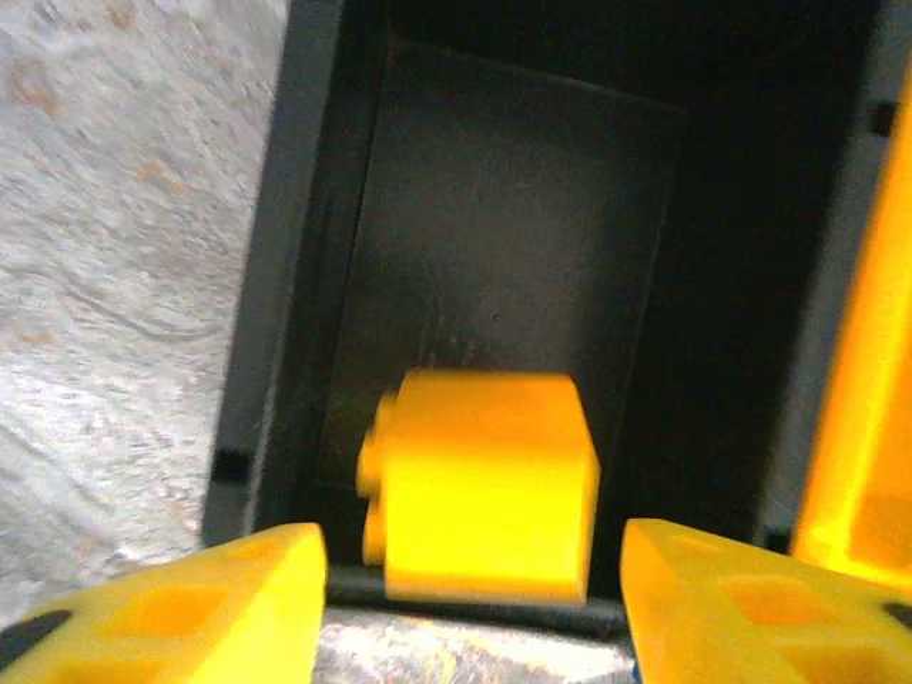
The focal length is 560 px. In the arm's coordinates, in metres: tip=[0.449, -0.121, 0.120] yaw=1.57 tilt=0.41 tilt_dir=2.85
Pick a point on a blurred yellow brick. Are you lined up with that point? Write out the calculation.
Blurred yellow brick: pixel (485, 485)
Where the gripper would land: (459, 514)
Gap right in the image ~ 0.006 m
Gap up in the image ~ 0.006 m
Image right, in the arm's axes = (cos(yaw), sin(yaw)) = (cos(1.57), sin(1.57)) = (0.001, 1.000)
Image up, in the arm's axes = (-sin(yaw), cos(yaw)) = (-1.000, 0.001)
Move = gap right * image right + gap up * image up = 0.006 * (0.001, 1.000) + 0.006 * (-1.000, 0.001) = (-0.006, 0.006) m
Goal = tip + move = (0.449, -0.121) + (-0.006, 0.006) = (0.443, -0.115) m
Length of the move = sqrt((-0.006)**2 + 0.006**2) = 0.008 m
Lined up (within 0.02 m)? 0.008 < 0.02, so yes
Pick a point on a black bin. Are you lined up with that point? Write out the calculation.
Black bin: pixel (513, 242)
Where the gripper would land: (459, 514)
Gap right in the image ~ 0.026 m
Gap up in the image ~ 0.063 m
Image right, in the arm's axes = (cos(yaw), sin(yaw)) = (cos(1.57), sin(1.57)) = (0.001, 1.000)
Image up, in the arm's axes = (-sin(yaw), cos(yaw)) = (-1.000, 0.001)
Move = gap right * image right + gap up * image up = 0.026 * (0.001, 1.000) + 0.063 * (-1.000, 0.001) = (-0.063, 0.026) m
Goal = tip + move = (0.449, -0.121) + (-0.063, 0.026) = (0.386, -0.095) m
Length of the move = sqrt((-0.063)**2 + 0.026**2) = 0.068 m
Lined up (within 0.02 m)? 0.068 >= 0.02, so no
